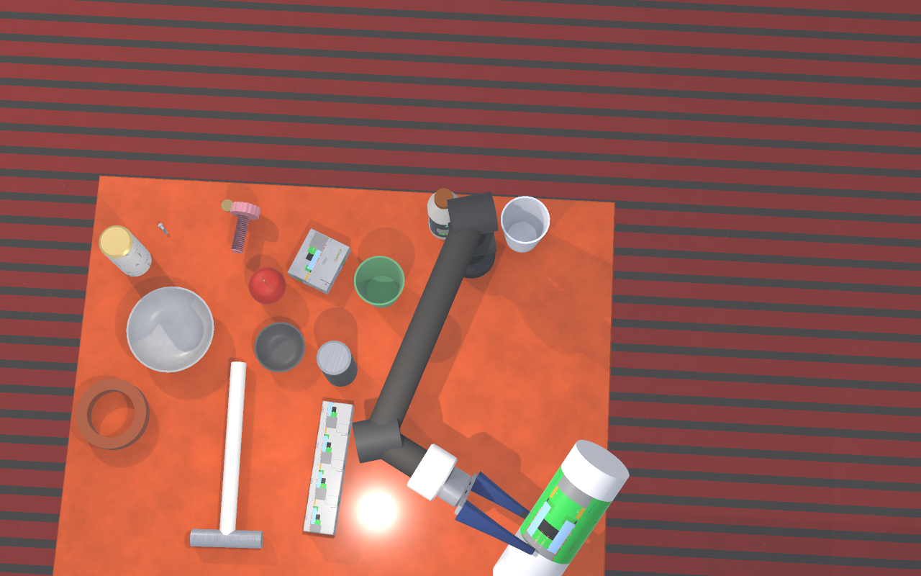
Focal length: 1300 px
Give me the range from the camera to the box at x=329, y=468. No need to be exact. 2.0 meters
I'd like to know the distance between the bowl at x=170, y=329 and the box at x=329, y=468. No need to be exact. 0.4 meters
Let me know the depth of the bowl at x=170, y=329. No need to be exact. 2.1 meters
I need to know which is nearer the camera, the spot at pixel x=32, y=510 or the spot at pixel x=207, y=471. The spot at pixel x=207, y=471
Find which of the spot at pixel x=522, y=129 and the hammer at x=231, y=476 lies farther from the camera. The spot at pixel x=522, y=129
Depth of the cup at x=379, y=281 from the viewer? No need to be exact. 2.1 meters
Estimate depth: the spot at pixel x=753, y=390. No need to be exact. 2.8 meters
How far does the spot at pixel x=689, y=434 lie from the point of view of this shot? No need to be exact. 2.8 meters
